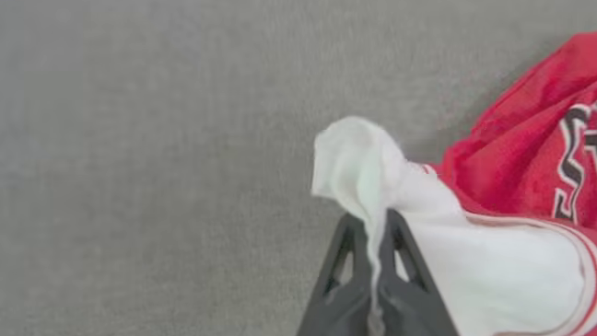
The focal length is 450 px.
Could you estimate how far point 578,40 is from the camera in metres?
0.263

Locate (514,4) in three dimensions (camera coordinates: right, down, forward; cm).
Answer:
(14.5, -11.1, 28.1)

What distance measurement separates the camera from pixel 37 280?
285mm

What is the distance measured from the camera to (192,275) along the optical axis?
268mm

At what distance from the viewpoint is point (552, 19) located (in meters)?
0.274

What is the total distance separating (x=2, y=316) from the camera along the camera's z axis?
0.936 feet

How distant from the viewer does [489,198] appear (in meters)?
0.236

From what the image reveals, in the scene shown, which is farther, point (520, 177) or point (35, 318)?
point (35, 318)

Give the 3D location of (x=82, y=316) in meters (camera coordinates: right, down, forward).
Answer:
(-0.119, 0.083, 0.275)

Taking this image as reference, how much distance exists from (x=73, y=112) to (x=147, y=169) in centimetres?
6.5

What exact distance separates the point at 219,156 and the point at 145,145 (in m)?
0.047

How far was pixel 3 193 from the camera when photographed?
0.301m

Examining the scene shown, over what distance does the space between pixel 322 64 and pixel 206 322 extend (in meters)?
0.166

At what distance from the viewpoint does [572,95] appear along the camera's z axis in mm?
245

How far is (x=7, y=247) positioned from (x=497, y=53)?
0.321 m

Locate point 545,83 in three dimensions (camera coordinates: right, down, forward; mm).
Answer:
(154, -53, 259)

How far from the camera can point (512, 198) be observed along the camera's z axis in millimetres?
233

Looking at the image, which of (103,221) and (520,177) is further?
(103,221)

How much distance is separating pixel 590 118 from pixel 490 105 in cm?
5.8

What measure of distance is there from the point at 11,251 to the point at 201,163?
0.399 ft
